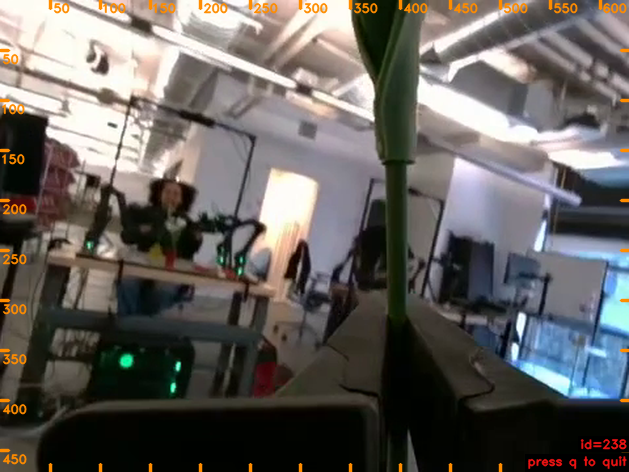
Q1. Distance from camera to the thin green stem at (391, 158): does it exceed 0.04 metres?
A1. Yes.

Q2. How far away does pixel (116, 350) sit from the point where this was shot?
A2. 2.26 metres.

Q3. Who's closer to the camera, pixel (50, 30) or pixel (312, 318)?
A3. Pixel (50, 30).

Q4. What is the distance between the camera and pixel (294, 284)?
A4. 4.47 metres.

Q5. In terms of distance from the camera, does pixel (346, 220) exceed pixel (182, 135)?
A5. Yes.

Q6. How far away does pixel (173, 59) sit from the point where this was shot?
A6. 3.75 metres.

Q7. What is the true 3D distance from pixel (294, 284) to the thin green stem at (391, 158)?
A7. 4.42 metres.

